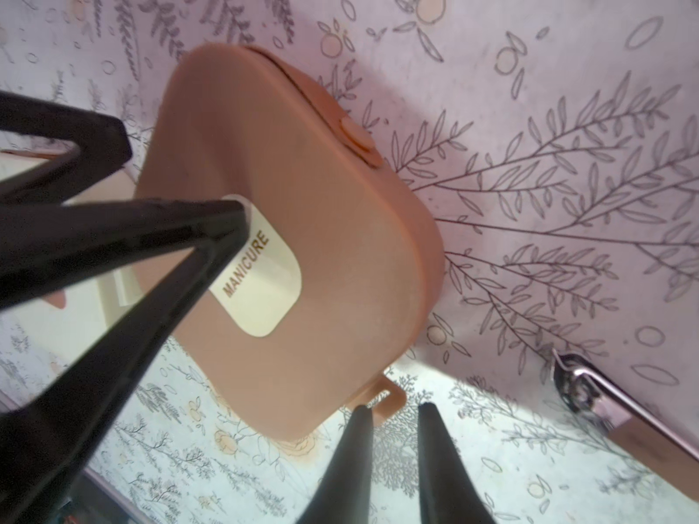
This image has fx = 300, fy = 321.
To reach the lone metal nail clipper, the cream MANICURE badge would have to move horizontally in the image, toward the right.
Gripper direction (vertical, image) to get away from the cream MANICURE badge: down.
